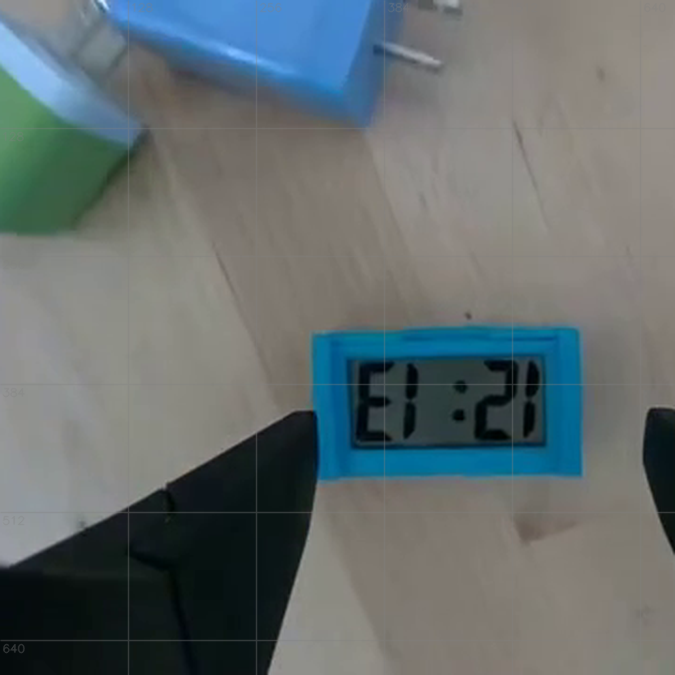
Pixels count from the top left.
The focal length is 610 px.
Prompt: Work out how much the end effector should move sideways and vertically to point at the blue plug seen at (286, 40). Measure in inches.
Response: Left 1.6 inches, up 2.7 inches

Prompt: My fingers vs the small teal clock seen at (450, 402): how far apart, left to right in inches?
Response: Left 0.2 inches

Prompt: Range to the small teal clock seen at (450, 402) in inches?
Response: 5.7 inches

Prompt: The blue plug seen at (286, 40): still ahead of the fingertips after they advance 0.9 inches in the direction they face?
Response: Yep

